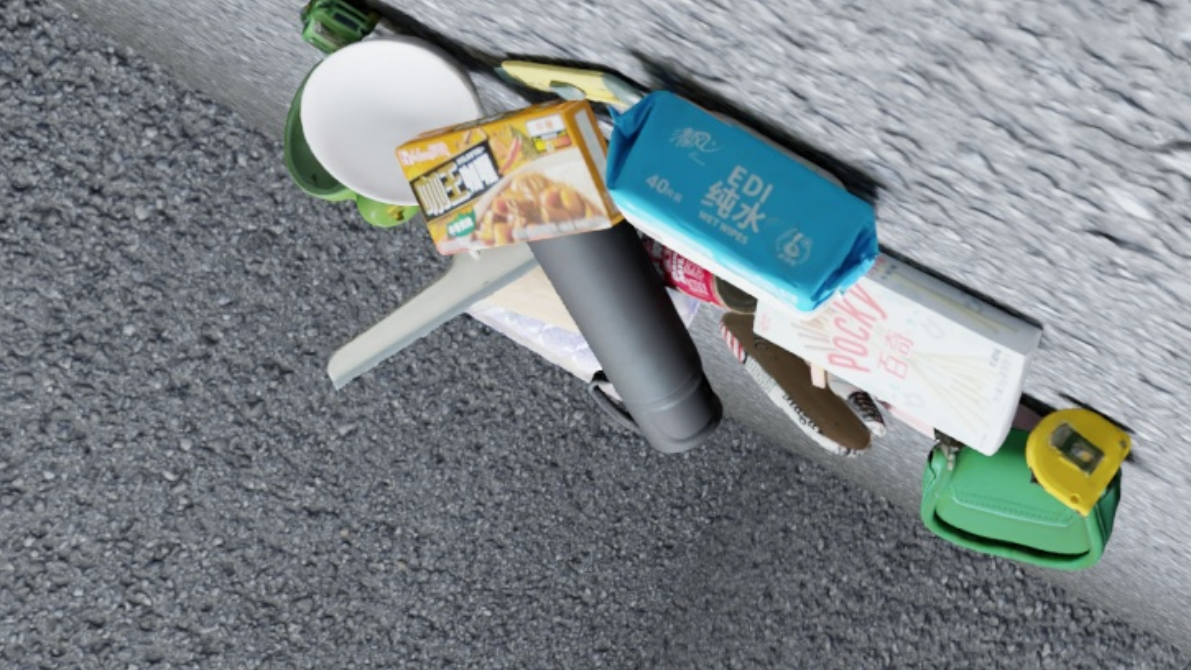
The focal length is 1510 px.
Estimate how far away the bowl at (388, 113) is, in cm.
96.8
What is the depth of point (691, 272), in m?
0.992
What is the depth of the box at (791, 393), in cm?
118.8
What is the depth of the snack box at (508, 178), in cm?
89.5
